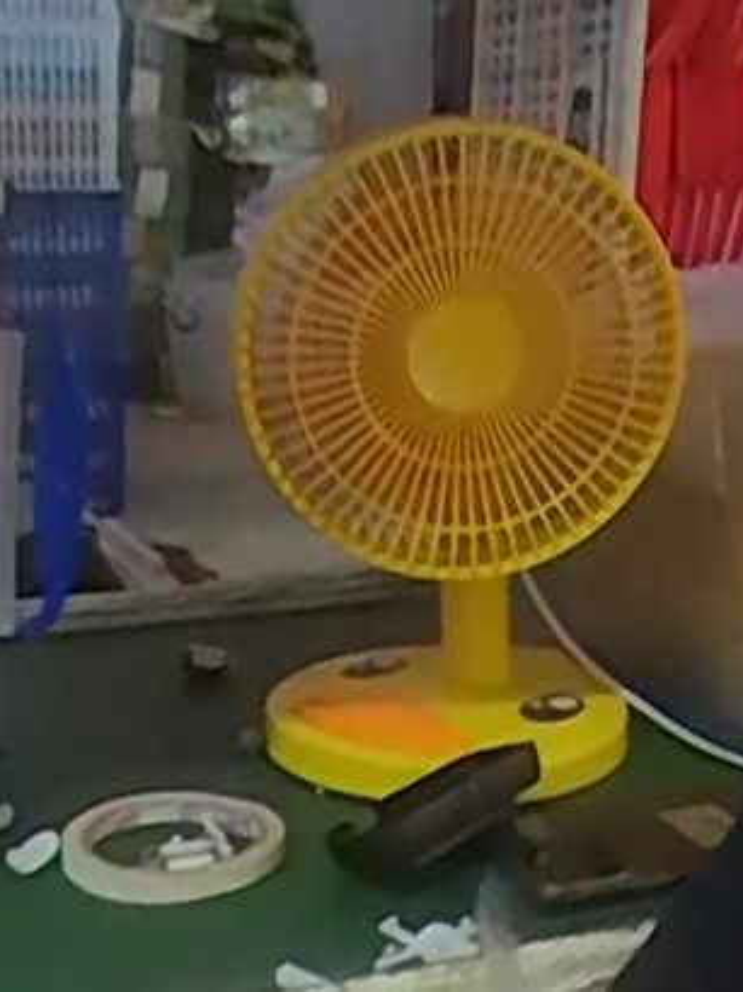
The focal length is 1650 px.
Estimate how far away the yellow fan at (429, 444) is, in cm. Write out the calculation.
Opposite edges: (525, 126), (525, 804)
Physical size ≈ 35.0 cm
Size in the image = 804 - 126 = 678 px
Depth = focal length * physical size / size in the image = 1650 * 35.0 / 678 = 85.2 cm
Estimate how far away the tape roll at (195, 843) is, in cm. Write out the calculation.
Opposite edges: (60, 848), (286, 848)
Physical size ≈ 10.5 cm
Size in the image = 286 - 60 = 226 px
Depth = focal length * physical size / size in the image = 1650 * 10.5 / 226 = 76.7 cm
